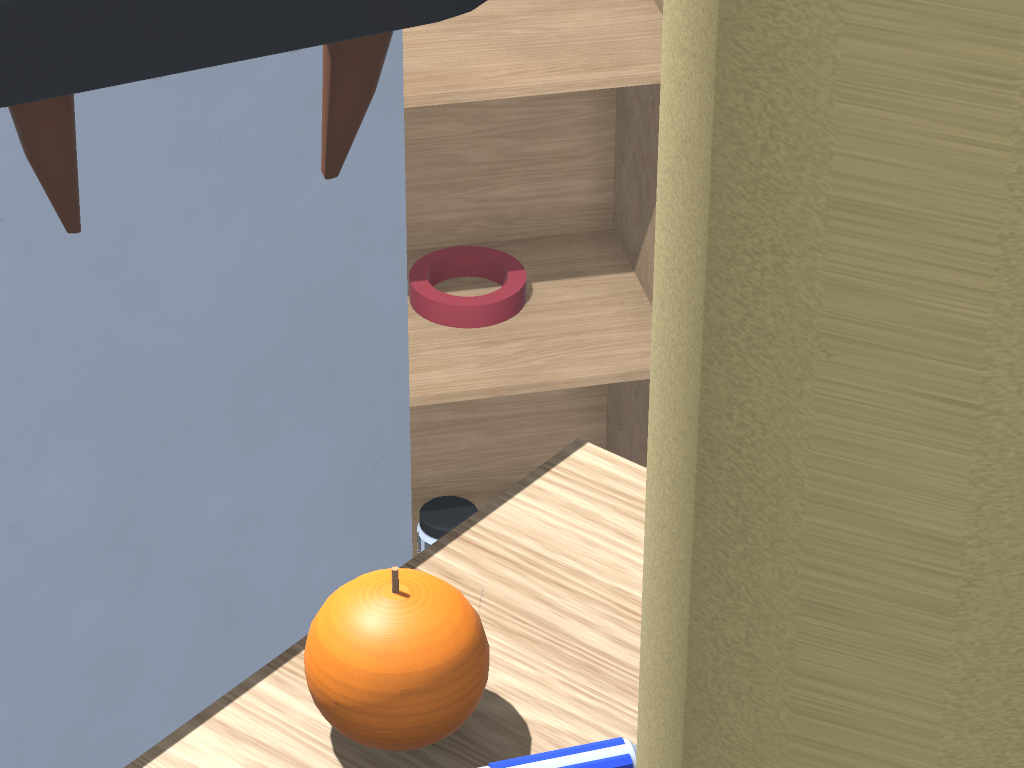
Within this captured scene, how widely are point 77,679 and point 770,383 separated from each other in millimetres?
810

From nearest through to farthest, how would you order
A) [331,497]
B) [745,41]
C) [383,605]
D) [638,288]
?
[745,41]
[383,605]
[331,497]
[638,288]

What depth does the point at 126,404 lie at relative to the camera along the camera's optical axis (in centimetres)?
103.1

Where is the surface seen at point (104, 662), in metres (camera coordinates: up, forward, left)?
(-0.115, 1.078, 0.168)

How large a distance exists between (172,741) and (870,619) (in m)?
0.674

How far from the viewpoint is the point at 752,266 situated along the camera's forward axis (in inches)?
11.37

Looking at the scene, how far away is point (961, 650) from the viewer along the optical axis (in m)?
0.299

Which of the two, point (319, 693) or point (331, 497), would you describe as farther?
point (331, 497)

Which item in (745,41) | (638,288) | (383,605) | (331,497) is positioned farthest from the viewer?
(638,288)

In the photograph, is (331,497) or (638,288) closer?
(331,497)

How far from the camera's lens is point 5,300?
95.6cm

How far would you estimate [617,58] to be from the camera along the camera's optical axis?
2201mm

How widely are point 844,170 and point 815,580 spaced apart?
0.053 m

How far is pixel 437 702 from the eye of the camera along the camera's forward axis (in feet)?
2.990

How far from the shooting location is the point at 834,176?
0.898 feet

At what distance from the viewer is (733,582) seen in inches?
12.29

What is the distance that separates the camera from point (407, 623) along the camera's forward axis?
2.987 feet

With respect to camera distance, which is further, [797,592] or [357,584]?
[357,584]

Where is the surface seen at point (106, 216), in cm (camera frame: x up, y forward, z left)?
(6.3, 98.3, 15.2)

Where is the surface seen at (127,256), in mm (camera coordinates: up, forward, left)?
(49, 1001, 147)

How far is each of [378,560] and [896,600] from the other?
92.6 cm

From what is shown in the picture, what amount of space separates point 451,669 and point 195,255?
0.219 m

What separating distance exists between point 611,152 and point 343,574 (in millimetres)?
1355
